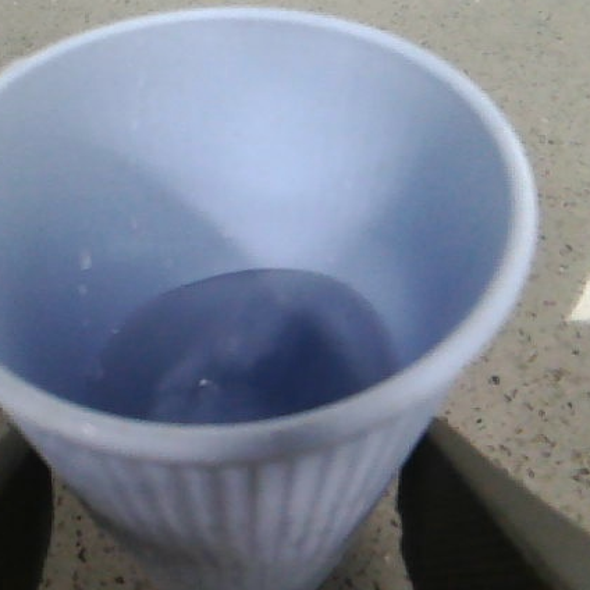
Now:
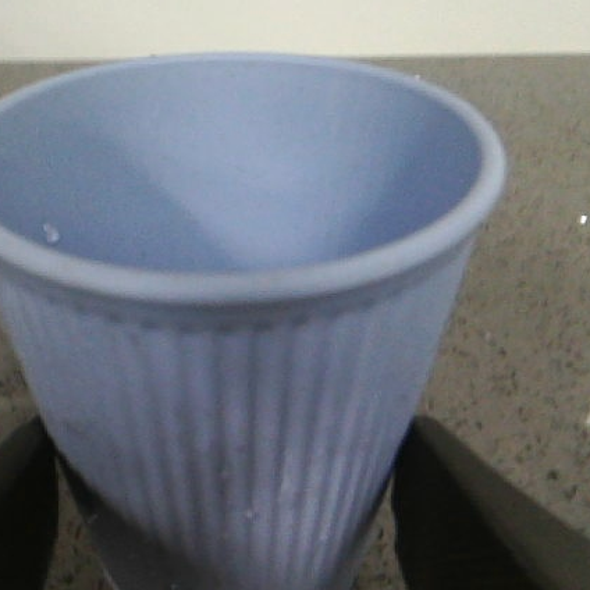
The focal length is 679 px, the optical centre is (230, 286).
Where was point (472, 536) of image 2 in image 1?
on the gripper
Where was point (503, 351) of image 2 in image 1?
hidden
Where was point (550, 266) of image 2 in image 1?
hidden
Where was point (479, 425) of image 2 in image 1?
hidden
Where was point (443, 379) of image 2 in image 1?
hidden
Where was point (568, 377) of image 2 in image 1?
hidden
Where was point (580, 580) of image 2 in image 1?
on the gripper
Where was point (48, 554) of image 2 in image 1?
on the gripper
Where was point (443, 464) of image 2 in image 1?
on the gripper
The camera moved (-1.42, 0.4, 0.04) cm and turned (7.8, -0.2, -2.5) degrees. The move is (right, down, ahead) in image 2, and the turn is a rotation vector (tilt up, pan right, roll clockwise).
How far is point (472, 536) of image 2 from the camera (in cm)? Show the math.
In image 1: it moves with the camera, so can't triangulate
Depth by eye ≈ 8.4 cm
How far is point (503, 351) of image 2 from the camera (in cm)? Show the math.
In image 1: hidden, so can't triangulate
Depth by eye ≈ 22.4 cm
